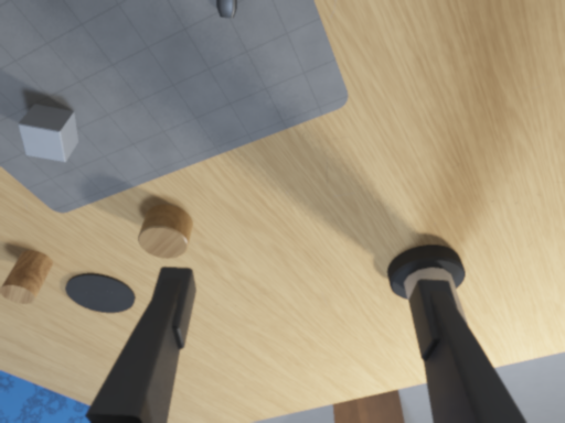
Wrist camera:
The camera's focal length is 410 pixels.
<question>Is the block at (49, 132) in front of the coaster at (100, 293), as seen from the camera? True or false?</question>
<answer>true</answer>
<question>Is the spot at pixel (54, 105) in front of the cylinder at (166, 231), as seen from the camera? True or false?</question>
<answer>true</answer>
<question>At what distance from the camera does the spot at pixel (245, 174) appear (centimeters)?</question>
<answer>around 40.7 centimeters</answer>
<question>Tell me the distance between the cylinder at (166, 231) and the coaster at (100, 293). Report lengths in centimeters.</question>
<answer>around 20.1 centimeters</answer>
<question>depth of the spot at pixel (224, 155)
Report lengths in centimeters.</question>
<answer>around 39.1 centimeters</answer>
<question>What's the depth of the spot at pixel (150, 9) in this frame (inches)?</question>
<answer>around 11.7 inches</answer>
